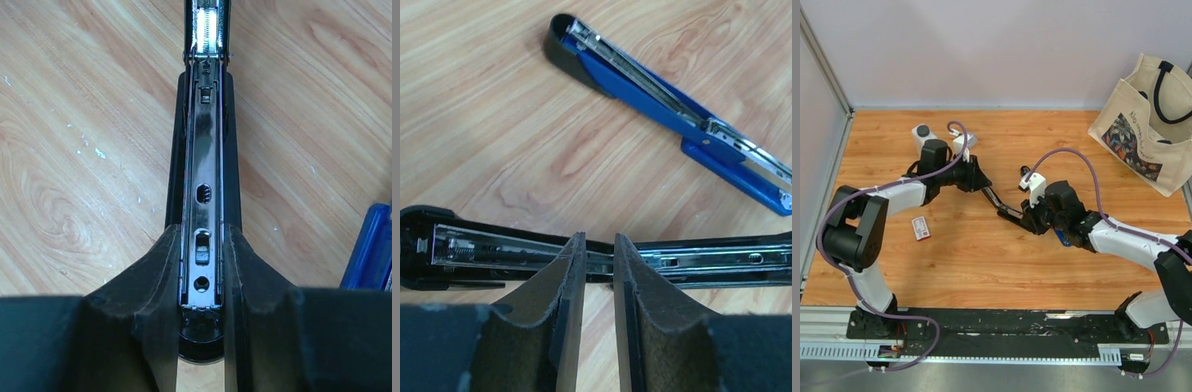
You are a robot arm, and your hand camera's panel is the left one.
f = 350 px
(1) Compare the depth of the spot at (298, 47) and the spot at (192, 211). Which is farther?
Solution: spot at (298, 47)
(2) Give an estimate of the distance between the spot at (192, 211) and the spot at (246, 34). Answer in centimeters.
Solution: 13.1
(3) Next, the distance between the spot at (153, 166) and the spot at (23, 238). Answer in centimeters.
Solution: 9.4
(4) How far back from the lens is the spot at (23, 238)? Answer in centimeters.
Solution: 22.0
